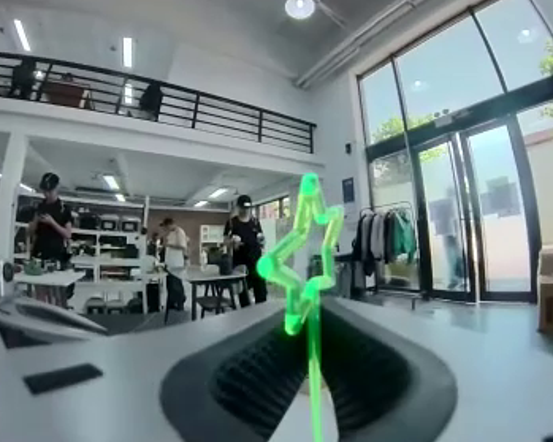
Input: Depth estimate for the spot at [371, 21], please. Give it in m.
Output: Maybe 3.22 m.
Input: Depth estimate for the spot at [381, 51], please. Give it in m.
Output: Maybe 3.64 m.
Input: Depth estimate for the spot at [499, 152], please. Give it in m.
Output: Maybe 2.35 m.
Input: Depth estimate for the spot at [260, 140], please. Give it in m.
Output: Maybe 4.72 m.
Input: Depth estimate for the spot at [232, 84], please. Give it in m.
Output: Maybe 4.55 m.
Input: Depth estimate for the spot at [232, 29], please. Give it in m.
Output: Maybe 4.37 m.
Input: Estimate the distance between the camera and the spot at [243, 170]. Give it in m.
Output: Looks like 4.71 m.
